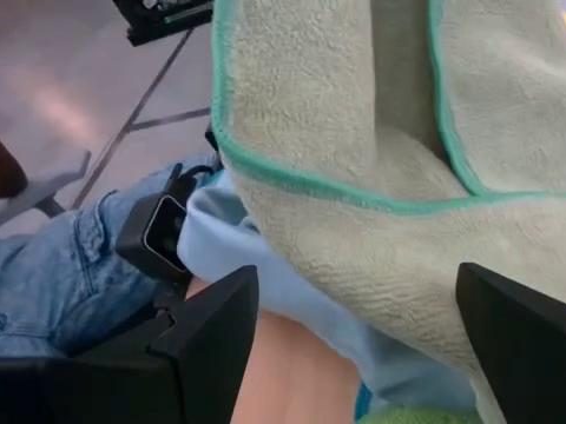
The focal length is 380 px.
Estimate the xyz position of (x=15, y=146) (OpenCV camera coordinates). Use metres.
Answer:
(-1.858, -0.458, 2.846)

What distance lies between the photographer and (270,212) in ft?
0.387

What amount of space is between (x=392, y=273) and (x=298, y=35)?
0.263ft

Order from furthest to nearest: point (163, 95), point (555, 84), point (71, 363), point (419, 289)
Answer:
point (163, 95) → point (555, 84) → point (419, 289) → point (71, 363)

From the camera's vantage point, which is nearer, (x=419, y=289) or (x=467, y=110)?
(x=419, y=289)

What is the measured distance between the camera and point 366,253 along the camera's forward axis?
0.377ft

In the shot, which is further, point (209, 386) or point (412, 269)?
point (412, 269)

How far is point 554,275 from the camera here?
0.359ft

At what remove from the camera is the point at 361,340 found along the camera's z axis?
0.151 metres

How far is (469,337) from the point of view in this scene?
3.73 inches

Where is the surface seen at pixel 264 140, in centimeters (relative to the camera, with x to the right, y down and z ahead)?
(-0.5, -2.1, 11.4)

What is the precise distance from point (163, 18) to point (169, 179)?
436mm

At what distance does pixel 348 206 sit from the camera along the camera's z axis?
121 millimetres

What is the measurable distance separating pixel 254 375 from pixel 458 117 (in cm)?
17.3

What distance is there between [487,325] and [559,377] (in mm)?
23

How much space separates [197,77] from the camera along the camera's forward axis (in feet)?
7.963

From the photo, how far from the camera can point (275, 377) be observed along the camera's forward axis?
212 mm

